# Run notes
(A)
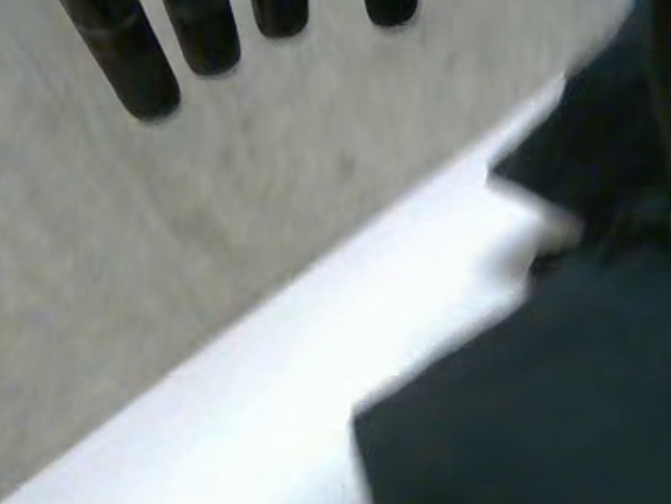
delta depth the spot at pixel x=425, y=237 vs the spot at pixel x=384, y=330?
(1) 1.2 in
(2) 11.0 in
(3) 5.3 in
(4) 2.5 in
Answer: (3)
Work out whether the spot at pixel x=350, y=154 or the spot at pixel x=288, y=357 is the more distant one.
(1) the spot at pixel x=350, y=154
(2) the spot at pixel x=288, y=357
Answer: (1)
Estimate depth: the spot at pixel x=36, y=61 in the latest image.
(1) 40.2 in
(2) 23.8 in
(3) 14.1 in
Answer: (2)
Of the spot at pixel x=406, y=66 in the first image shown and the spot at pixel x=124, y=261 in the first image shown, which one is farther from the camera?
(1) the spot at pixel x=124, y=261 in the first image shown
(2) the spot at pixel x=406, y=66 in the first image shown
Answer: (2)
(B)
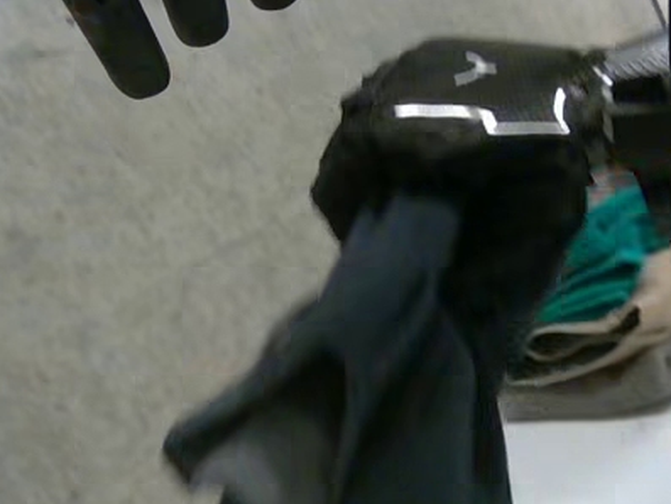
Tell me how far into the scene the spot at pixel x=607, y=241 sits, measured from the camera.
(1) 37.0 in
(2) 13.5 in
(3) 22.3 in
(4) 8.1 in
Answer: (3)
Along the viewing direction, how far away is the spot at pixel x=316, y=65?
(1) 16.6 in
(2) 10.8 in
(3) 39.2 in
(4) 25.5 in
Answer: (3)
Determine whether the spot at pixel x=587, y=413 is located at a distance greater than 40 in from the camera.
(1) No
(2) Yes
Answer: (1)
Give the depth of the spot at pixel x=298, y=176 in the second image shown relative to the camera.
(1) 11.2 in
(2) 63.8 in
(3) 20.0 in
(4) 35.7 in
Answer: (4)
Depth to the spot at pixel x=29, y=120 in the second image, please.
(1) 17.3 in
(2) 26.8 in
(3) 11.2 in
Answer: (2)
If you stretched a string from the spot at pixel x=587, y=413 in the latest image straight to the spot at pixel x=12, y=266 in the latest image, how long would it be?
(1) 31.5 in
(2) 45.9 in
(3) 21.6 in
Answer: (3)
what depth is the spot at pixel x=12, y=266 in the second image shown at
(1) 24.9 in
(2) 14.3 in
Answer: (1)
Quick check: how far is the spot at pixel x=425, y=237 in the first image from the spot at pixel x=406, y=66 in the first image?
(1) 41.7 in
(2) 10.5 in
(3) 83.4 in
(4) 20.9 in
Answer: (2)
